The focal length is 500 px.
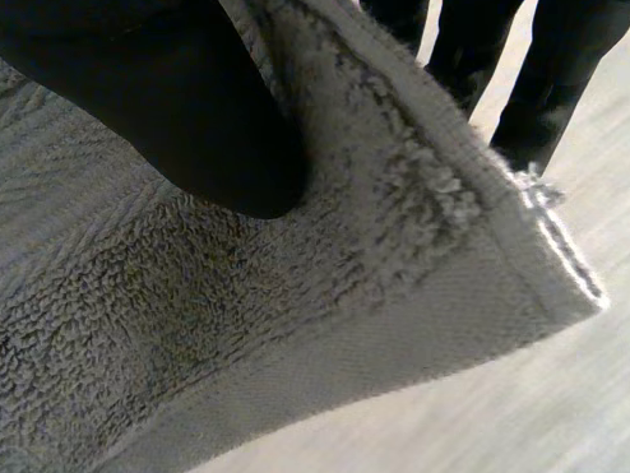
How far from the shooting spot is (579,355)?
1.829 ft

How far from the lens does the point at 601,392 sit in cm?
55.7

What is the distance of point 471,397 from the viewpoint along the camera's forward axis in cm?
53.8

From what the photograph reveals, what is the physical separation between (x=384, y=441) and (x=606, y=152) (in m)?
0.42

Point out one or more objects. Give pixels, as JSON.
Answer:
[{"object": "towel", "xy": [179, 325]}]

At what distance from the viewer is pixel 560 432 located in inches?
21.56

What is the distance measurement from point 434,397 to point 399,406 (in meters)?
0.04

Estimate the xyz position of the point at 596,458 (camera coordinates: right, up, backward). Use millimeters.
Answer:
(317, -250, -550)

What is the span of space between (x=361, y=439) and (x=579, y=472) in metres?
0.26

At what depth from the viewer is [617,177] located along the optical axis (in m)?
0.58

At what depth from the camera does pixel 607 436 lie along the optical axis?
0.55 metres

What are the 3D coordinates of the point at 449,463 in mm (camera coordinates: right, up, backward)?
(144, -243, -529)

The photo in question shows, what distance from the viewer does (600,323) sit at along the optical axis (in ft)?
1.85

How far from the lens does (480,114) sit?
566mm

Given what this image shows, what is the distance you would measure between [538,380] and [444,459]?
0.450ft
